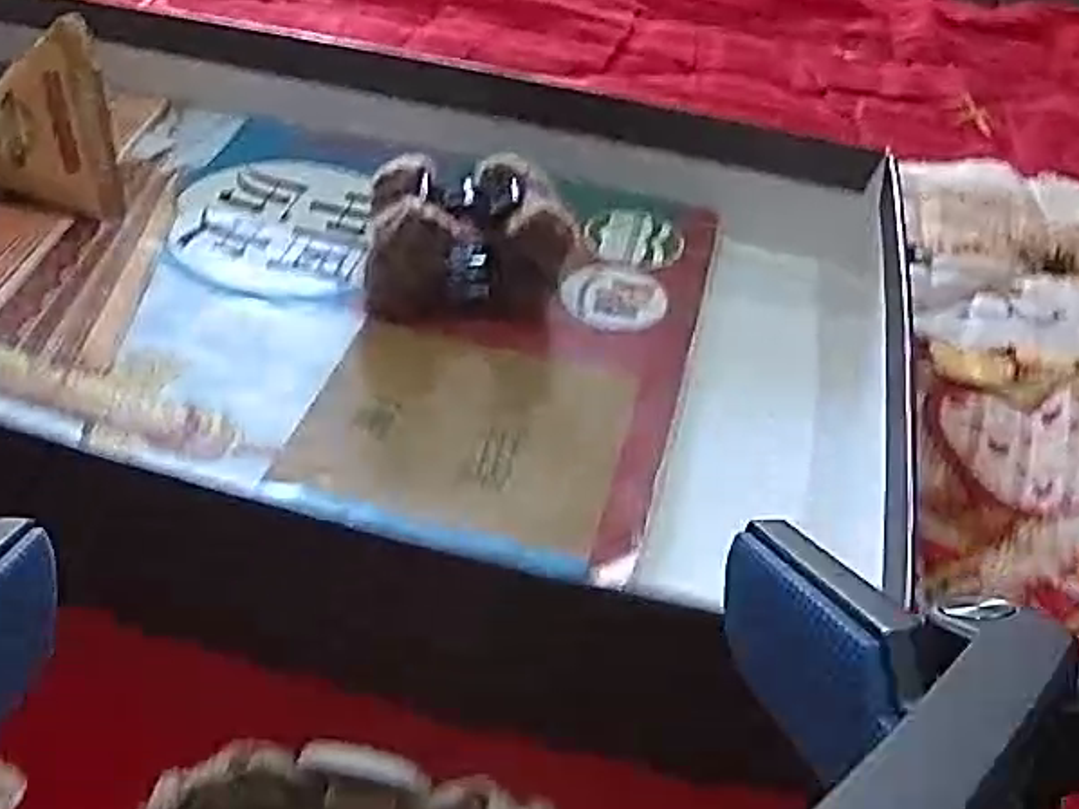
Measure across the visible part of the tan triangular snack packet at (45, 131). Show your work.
Actual span ≈ 5.4 cm
Opposite edges: (28, 197), (75, 17)
Apparent span = √((75 - 28)² + (197 - 17)²) = 186 px
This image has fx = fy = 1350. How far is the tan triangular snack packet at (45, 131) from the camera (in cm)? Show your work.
Distance = focal length × actual span / apparent span = 1350 × 5.4 / 186 = 39.2 cm
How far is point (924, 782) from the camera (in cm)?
6.9
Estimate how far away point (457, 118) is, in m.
0.426
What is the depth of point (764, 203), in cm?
40.2
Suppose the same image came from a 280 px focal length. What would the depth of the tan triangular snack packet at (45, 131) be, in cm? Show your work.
Distance = focal length × actual span / apparent span = 280 × 5.4 / 186 = 8.1 cm
